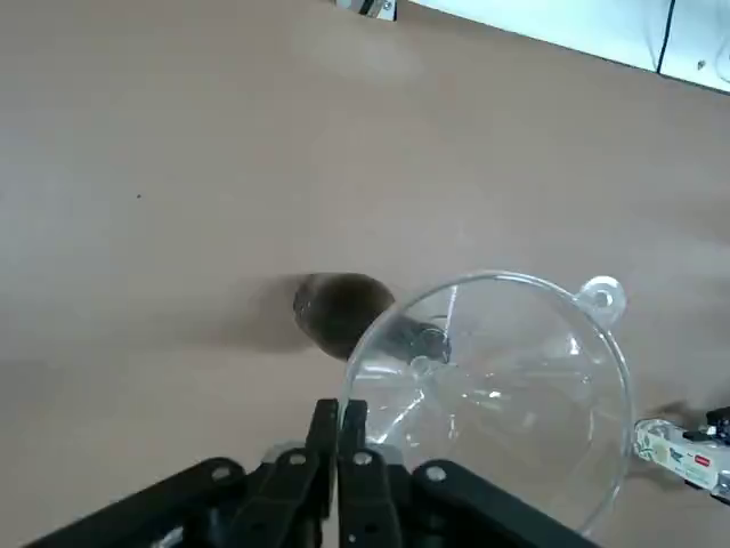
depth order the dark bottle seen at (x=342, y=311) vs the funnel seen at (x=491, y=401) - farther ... The dark bottle
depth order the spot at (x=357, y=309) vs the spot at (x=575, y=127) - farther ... The spot at (x=575, y=127)
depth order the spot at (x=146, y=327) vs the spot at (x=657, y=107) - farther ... The spot at (x=657, y=107)
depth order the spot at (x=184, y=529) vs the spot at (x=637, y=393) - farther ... The spot at (x=637, y=393)
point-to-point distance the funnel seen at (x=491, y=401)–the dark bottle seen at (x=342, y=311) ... 226 mm
